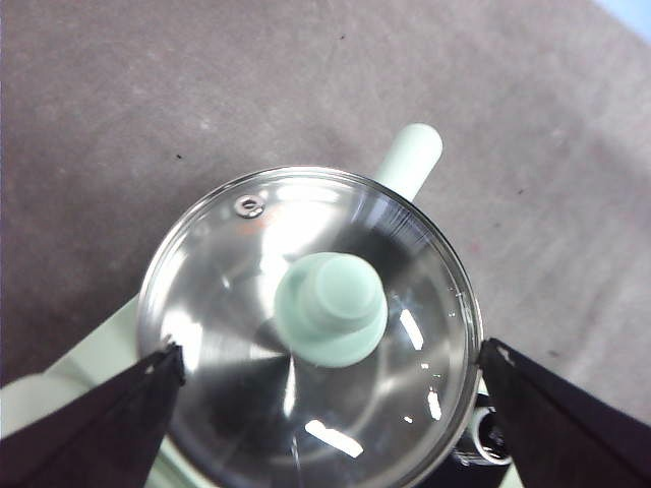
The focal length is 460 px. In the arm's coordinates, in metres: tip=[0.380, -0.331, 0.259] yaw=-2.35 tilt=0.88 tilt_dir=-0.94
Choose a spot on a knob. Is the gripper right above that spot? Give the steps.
Knob: pixel (331, 308)
Where the gripper would land: (294, 413)
Offset right in the image ≈ 0.005 m
Offset up in the image ≈ 0.028 m
Image right, in the arm's axes = (cos(yaw), sin(yaw)) = (cos(-2.35), sin(-2.35)) = (-0.703, -0.711)
Image up, in the arm's axes = (-sin(yaw), cos(yaw)) = (0.711, -0.703)
Move = offset right × image right + offset up × image up = 0.005 × (-0.703, -0.711) + 0.028 × (0.711, -0.703) = (0.016, -0.023) m
New position = tip + move = (0.380, -0.331) + (0.016, -0.023) = (0.396, -0.354) m
Distance to move = √(0.016² + (-0.023)²) = 0.028 m
Lined up (within 0.02 m)? 0.028 ≥ 0.02, so no
